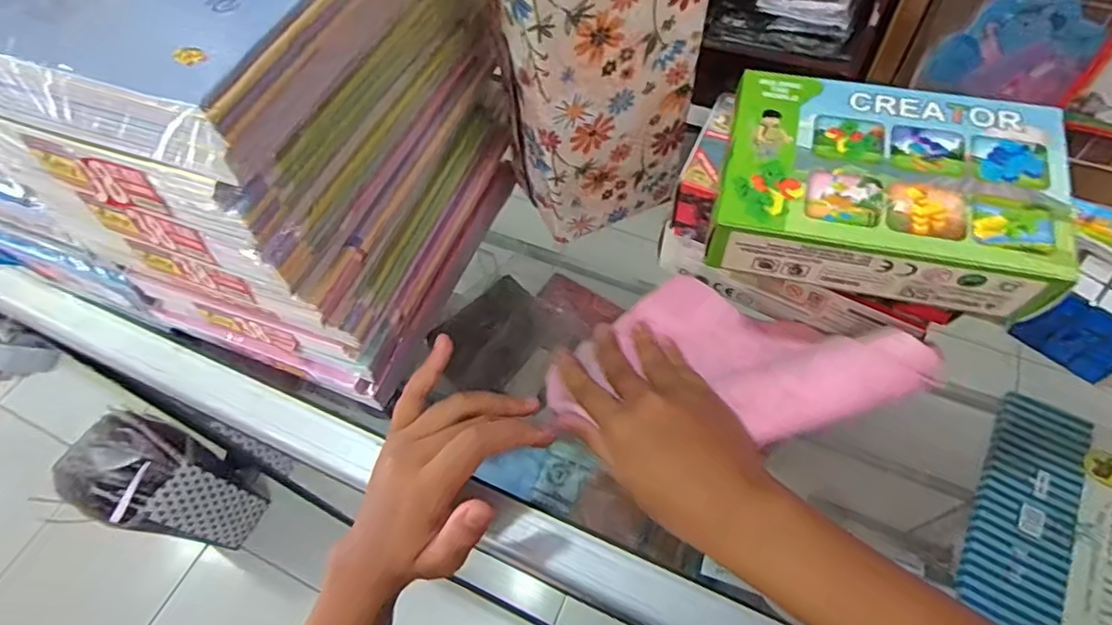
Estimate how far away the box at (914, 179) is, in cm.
29.0
